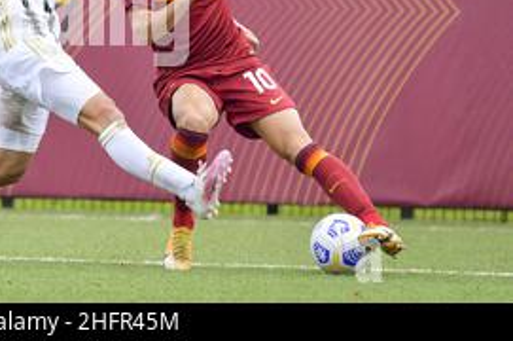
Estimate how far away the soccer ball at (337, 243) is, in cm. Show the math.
Opposite edges: (337, 212), (337, 274)
Actual size ~ 25.3 cm
Size in the image = 274 - 212 = 62 px
Focal length ~ 3580 px
Depth = focal length * actual size / size in the image = 3580 * 25.3 / 62 = 1460.9 cm
